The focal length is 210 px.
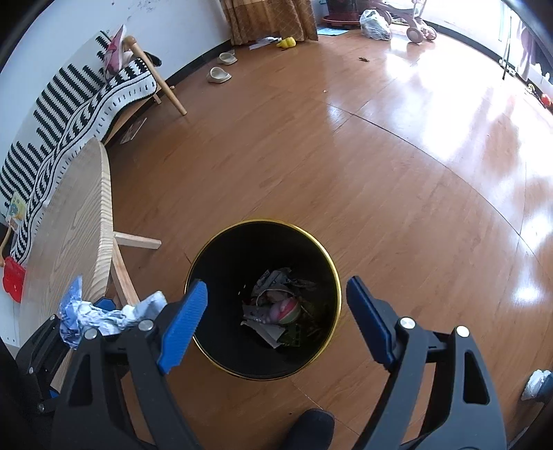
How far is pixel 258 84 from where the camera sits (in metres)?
0.985

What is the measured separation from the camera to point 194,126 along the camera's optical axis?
977mm

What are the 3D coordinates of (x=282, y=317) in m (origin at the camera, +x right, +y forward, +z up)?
(0.010, 0.415, -0.190)

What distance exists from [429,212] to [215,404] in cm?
84.3

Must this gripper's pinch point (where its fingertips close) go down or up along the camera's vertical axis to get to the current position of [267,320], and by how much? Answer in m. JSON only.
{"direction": "down", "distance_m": 0.165}

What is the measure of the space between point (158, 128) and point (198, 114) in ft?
1.158

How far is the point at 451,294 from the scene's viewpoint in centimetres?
40.1

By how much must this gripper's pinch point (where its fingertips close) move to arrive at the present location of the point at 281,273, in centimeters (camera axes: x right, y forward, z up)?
(0.8, 36.6, -7.5)

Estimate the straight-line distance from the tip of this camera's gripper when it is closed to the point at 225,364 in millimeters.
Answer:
229

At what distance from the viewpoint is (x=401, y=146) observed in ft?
1.996

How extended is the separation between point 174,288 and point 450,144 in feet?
3.695

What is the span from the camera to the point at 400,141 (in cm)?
61.7

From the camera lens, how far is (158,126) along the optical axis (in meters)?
1.129

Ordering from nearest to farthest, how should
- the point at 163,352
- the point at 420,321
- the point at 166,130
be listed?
1. the point at 163,352
2. the point at 420,321
3. the point at 166,130

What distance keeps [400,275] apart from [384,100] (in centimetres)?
72.9

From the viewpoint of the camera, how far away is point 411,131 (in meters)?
0.621

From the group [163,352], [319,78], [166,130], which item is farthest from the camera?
[166,130]

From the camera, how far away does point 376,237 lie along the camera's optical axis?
52.3 cm

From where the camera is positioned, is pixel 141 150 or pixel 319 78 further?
pixel 141 150

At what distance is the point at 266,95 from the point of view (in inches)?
36.11

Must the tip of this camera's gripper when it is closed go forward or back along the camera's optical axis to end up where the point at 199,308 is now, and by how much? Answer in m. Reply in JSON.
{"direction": "back", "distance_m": 0.029}

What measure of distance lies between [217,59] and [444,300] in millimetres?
2218

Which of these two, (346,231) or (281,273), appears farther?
(346,231)

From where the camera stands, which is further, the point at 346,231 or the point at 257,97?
the point at 257,97

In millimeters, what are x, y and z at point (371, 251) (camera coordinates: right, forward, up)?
(244, 514, -64)

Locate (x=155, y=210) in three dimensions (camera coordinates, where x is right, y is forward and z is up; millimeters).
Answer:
(-526, 800, 68)

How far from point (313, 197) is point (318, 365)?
1.525 ft
